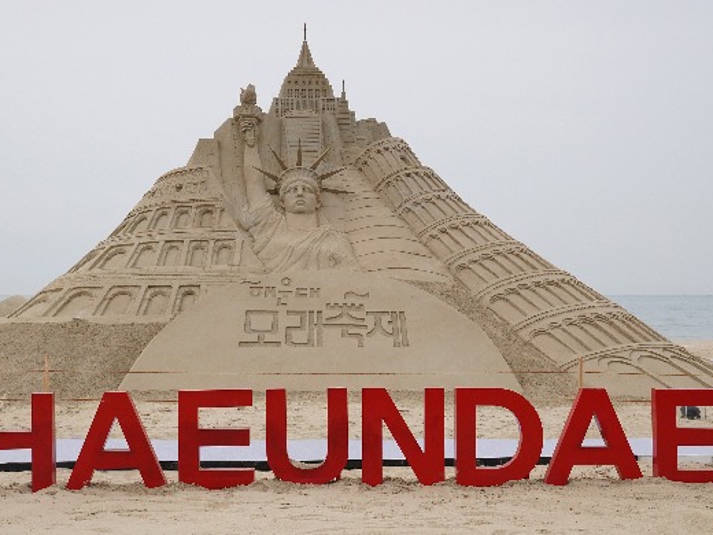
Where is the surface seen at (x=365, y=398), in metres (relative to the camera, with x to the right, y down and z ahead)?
(0.09, 1.33, 9.01)

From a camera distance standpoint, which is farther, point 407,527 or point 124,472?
point 124,472

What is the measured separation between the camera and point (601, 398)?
8.98 meters

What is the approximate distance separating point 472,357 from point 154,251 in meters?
7.93

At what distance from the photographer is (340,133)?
25188 millimetres

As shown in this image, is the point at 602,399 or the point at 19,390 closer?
the point at 602,399

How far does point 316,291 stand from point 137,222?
18.9 ft

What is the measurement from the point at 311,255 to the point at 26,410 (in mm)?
7364

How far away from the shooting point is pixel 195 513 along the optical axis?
8092 millimetres

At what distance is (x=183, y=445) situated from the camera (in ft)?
29.2

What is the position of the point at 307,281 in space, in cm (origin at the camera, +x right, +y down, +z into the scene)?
(-103, 30, 1866)

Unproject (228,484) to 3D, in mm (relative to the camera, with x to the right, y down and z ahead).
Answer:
(-1315, 2229, 9028)

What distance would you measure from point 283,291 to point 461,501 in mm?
10331

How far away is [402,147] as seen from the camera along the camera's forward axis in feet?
79.9

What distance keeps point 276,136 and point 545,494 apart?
1677cm

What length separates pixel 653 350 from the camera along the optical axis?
18.2 m

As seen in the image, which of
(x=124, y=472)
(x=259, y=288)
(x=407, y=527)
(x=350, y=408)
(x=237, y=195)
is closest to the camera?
(x=407, y=527)

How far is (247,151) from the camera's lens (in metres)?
23.4

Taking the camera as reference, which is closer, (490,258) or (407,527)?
(407,527)

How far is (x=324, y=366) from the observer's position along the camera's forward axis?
1710 centimetres

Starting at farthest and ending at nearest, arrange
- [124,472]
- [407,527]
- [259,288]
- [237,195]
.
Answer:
[237,195], [259,288], [124,472], [407,527]

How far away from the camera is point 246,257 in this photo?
20249 millimetres

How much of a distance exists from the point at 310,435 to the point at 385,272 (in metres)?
7.91
